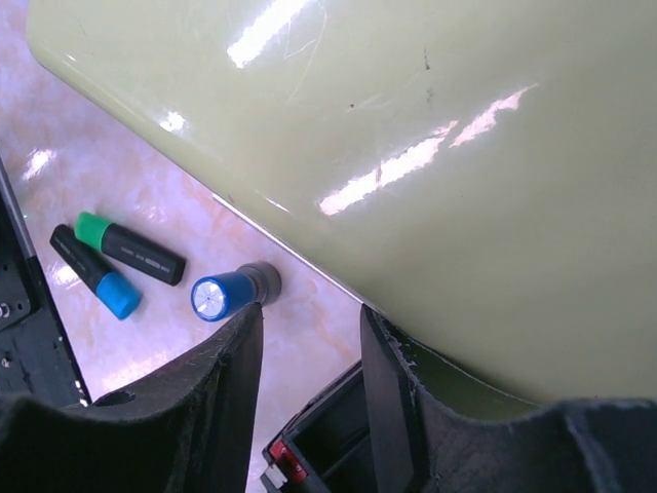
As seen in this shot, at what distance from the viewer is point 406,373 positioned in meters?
0.085

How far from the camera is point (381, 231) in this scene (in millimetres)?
111

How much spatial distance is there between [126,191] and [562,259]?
0.347 meters

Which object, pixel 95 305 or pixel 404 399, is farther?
pixel 95 305

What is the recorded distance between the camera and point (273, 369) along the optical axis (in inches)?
12.71

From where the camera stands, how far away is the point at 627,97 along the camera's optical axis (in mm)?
86

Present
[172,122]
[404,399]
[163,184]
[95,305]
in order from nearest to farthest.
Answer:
[404,399]
[172,122]
[163,184]
[95,305]

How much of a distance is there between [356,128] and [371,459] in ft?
0.499

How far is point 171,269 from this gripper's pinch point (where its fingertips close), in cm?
22.0

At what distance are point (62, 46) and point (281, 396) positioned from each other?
0.850ft

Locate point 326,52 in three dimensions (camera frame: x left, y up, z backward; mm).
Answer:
(0, 45, -104)

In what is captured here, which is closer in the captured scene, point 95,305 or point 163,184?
point 163,184

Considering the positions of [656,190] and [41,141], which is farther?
[41,141]

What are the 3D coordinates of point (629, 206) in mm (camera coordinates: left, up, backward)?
(-62, 8, -91)

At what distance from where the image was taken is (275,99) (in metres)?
0.111

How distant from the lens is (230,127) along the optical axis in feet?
0.386

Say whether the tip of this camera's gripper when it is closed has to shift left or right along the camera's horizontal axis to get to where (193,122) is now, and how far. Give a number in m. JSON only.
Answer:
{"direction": "left", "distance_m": 0.032}

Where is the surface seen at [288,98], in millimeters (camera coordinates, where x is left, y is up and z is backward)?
(10, 37, -110)

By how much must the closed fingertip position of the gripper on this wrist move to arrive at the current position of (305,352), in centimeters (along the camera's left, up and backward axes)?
(1.1, -5.3, -16.3)

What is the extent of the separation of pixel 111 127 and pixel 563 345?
373mm

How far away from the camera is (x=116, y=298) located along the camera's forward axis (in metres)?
0.355

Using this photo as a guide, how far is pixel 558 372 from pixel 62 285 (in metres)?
0.421

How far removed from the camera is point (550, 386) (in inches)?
4.17

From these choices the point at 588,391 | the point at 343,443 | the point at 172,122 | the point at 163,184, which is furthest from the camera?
the point at 163,184

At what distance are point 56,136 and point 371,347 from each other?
1.286 feet

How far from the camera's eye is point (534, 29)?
0.293 feet

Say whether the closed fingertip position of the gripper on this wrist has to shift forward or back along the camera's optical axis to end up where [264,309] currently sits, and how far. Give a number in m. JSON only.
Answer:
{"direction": "forward", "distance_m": 0.173}
